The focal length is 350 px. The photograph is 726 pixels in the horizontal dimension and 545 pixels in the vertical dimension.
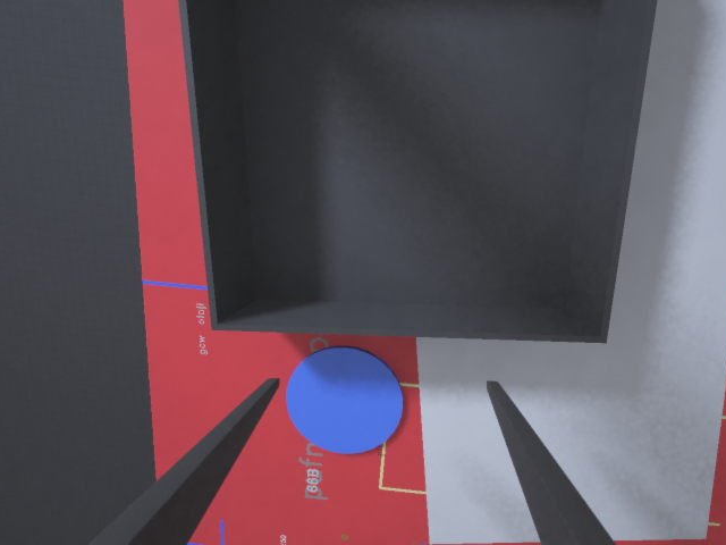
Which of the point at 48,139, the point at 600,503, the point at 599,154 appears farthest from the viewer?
the point at 48,139

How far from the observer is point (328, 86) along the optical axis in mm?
221

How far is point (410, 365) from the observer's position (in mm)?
255

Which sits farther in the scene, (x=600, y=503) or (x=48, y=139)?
(x=48, y=139)

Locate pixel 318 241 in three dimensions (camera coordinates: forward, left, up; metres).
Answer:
(0.242, 0.029, 0.021)

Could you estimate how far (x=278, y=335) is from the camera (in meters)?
0.266

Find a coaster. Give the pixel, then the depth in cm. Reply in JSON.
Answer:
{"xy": [344, 400], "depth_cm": 26.5}

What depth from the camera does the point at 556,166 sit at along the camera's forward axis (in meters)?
0.208

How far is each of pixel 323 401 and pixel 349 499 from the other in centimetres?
9.1

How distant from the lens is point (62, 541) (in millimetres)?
1221

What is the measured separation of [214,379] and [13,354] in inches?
46.33

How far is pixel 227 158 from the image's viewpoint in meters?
0.216

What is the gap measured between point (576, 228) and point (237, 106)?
22.5 centimetres

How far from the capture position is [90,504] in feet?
3.850

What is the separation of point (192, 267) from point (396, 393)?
0.171 metres

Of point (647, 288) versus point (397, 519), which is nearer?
point (647, 288)

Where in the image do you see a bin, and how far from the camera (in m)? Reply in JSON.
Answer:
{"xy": [414, 162], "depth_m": 0.222}

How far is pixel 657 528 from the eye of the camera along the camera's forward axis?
0.250 m

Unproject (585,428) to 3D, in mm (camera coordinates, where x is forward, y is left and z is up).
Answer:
(243, -166, -116)
